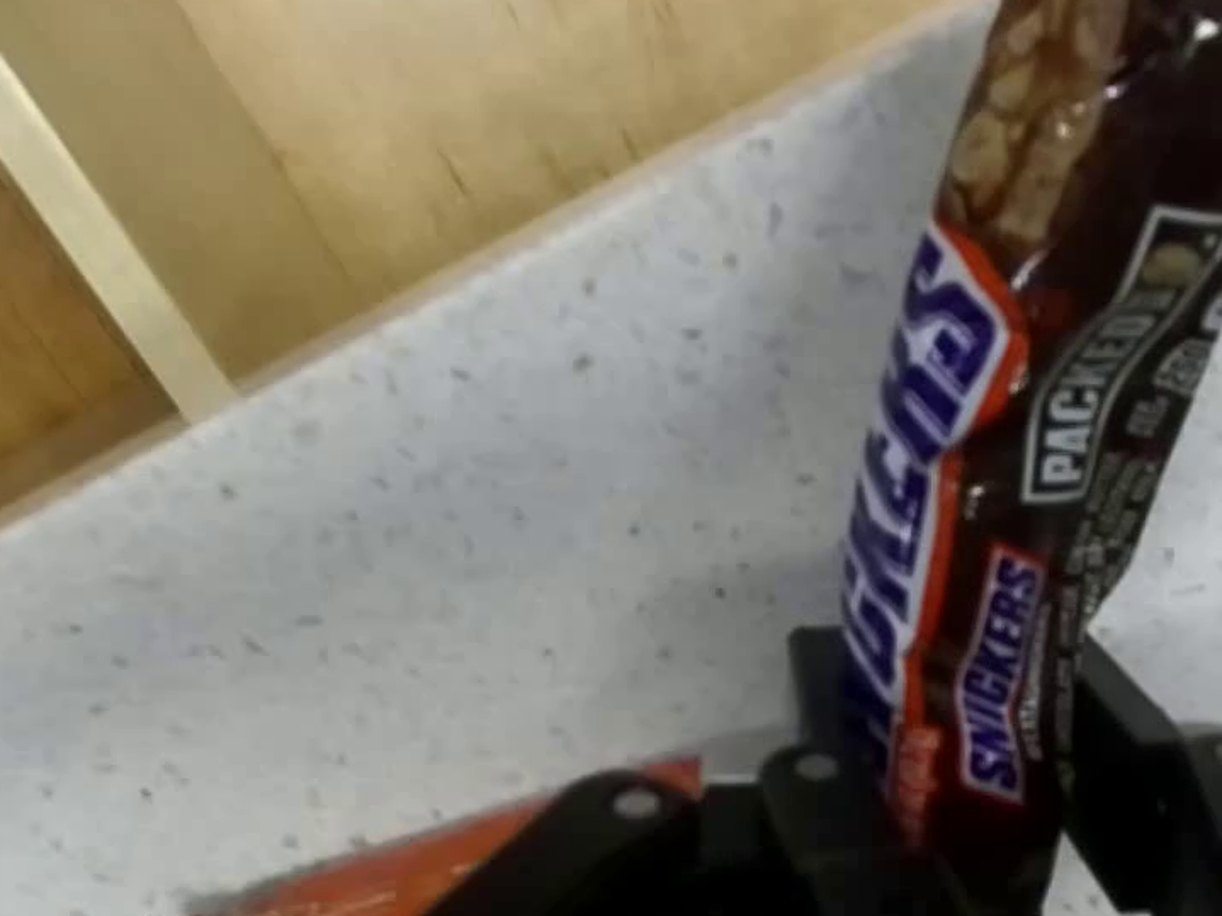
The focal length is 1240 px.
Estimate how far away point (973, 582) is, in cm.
13.0
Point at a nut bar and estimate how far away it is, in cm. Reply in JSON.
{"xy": [1142, 80], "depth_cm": 10.4}
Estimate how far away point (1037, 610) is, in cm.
13.2
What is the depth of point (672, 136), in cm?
31.2
